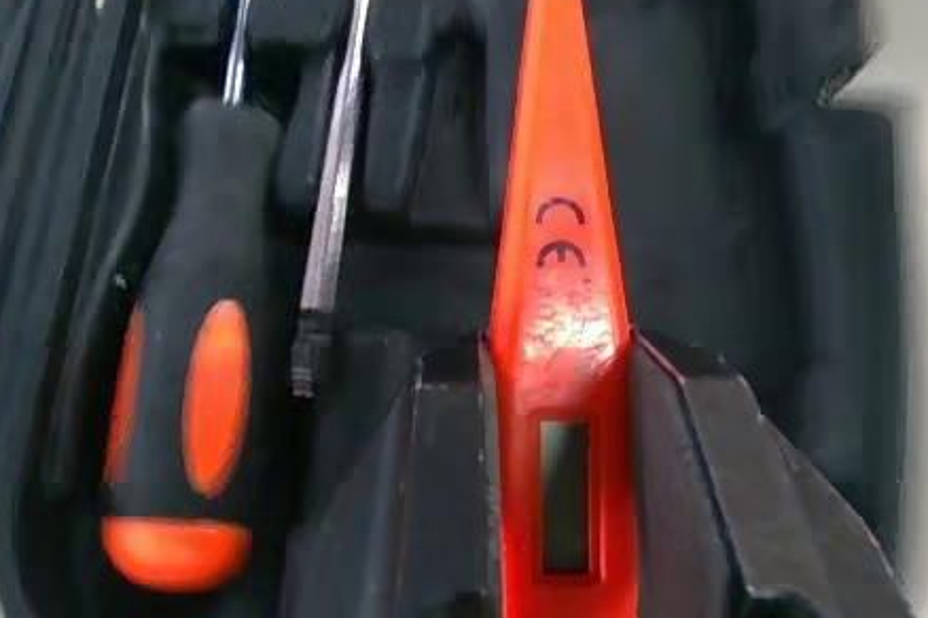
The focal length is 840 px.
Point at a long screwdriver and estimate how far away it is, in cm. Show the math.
Pixel: (558, 322)
Endpoints: (491, 311), (625, 309)
Span in pixels = √((625 − 491)² + (311 − 309)²) = 134 px
Actual span ≈ 1.5 cm
Depth = focal length × actual span / span in pixels = 840 × 1.5 / 134 = 9.4 cm
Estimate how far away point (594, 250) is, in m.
0.098
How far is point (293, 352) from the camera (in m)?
0.135
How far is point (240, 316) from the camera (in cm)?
13.3
